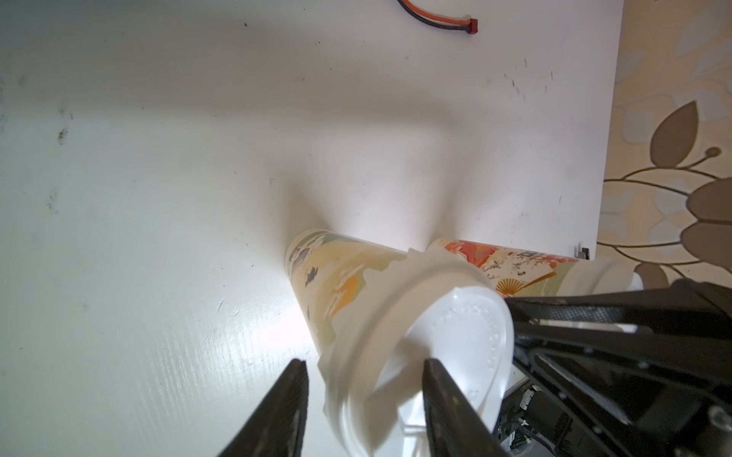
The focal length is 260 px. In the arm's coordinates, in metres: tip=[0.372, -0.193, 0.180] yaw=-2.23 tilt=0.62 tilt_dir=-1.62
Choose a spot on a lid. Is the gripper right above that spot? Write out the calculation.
Lid: pixel (467, 328)
Where the gripper would land: (366, 372)
Error right in the image ≈ 0.046 m
Error up in the image ≈ 0.007 m
Image right, in the arm's axes = (cos(yaw), sin(yaw)) = (cos(-2.23), sin(-2.23)) = (-0.612, -0.790)
Image up, in the arm's axes = (-sin(yaw), cos(yaw)) = (0.790, -0.612)
Move = error right × image right + error up × image up = 0.046 × (-0.612, -0.790) + 0.007 × (0.790, -0.612) = (-0.023, -0.041) m
Goal = tip + move = (0.372, -0.193) + (-0.023, -0.041) = (0.349, -0.234) m
Length of the move = √((-0.023)² + (-0.041)²) = 0.047 m
Lined up (within 0.02 m)? 0.047 ≥ 0.02, so no
